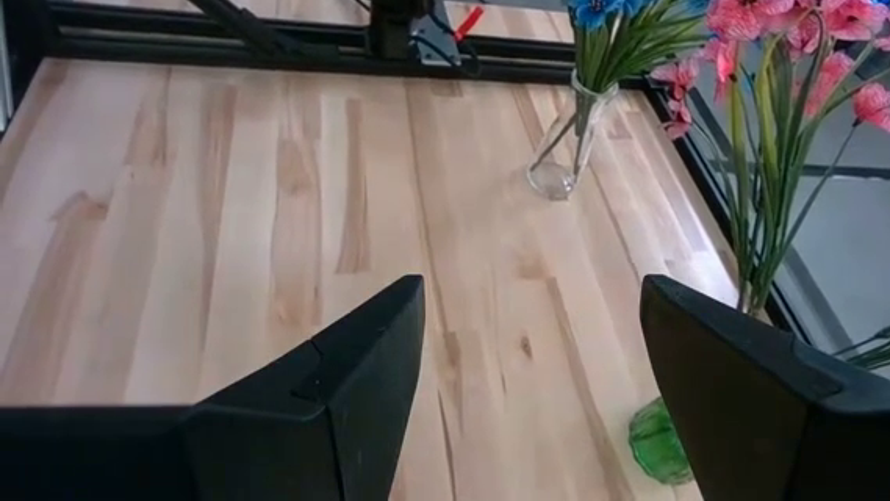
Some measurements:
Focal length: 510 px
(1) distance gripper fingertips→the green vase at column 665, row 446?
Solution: 35 centimetres
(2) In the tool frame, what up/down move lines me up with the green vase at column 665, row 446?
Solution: down 25 centimetres
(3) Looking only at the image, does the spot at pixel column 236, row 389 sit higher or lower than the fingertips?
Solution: lower
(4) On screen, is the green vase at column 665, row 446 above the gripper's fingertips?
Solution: no
